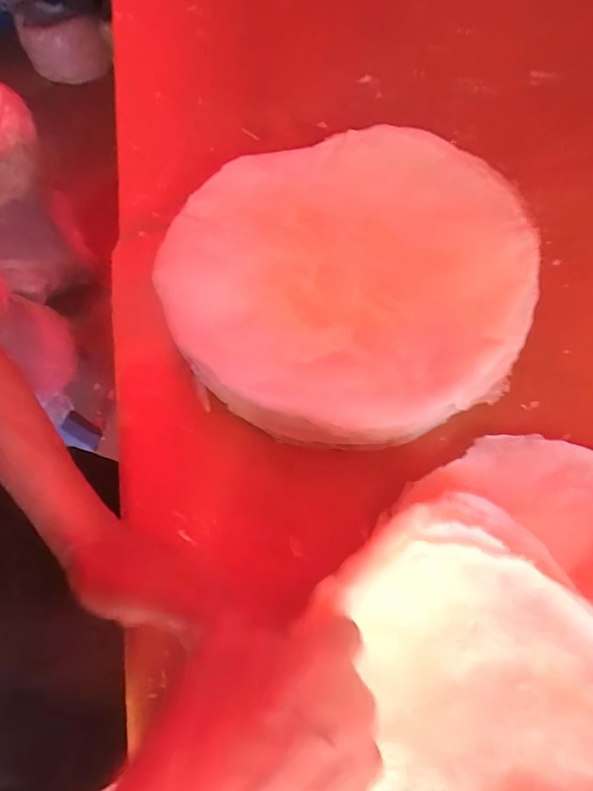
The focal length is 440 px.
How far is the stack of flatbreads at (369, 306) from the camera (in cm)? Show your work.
Edge pixels: (152, 283), (538, 283)
Physical span ~ 41.1 cm
Span in the image = 538 - 152 = 386 px
Distance from the camera = focal length * physical span / span in the image = 440 * 41.1 / 386 = 46.8 cm
